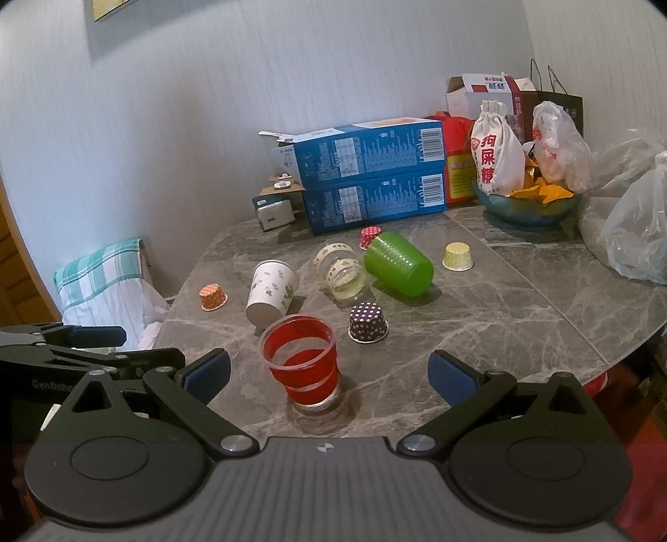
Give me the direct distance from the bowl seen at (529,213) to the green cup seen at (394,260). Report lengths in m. 0.289 m
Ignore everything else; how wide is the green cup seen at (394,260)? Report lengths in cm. 6.4 cm
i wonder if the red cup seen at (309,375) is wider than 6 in No
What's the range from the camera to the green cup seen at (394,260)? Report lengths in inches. 15.9 in
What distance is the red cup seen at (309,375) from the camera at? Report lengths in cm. 26.2 cm
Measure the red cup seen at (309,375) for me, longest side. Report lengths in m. 0.090 m
